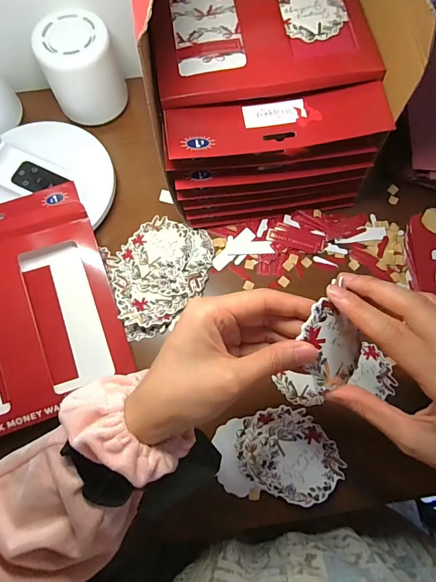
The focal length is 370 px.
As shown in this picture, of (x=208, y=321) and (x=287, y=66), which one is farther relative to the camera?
(x=287, y=66)

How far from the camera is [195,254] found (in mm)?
411

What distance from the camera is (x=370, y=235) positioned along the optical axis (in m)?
0.425

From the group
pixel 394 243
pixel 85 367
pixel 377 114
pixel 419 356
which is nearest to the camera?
pixel 419 356

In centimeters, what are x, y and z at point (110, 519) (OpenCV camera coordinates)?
(-7.1, 14.9, 24.2)

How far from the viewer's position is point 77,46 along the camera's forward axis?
395 millimetres

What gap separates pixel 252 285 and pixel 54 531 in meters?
0.277

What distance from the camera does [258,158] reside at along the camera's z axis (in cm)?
34.6

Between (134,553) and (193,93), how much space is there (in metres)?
0.449

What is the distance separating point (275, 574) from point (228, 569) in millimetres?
40

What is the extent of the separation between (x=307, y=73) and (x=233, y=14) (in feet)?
0.303

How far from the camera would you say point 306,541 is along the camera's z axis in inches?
13.71

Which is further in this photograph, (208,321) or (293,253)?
(293,253)

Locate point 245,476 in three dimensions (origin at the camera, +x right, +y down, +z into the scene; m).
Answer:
(0.026, 0.176, 0.350)

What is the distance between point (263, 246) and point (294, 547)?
30.0cm

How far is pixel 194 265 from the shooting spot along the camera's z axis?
1.329 feet

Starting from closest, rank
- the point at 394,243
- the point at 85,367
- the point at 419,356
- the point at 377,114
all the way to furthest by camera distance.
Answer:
the point at 419,356 < the point at 377,114 < the point at 85,367 < the point at 394,243

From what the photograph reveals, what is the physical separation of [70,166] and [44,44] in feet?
0.410

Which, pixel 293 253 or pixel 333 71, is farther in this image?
pixel 293 253

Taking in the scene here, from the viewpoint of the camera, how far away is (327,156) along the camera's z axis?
349mm

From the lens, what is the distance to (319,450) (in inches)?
13.66

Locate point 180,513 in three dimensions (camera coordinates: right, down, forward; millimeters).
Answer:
(-42, 247, 410)

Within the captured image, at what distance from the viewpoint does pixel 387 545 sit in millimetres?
399
